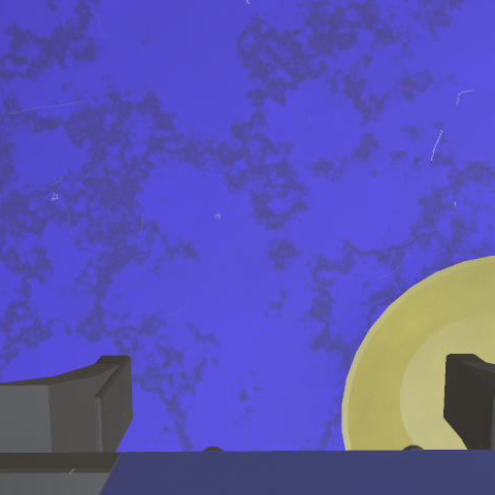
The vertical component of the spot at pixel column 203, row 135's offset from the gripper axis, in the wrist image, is 8.4 cm up.
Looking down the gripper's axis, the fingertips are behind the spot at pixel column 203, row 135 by 10.9 cm.
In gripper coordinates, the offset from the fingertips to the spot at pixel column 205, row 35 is 3.3 cm to the left, 13.2 cm up and 10.8 cm forward.
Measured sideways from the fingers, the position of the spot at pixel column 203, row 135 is 3.5 cm to the left.
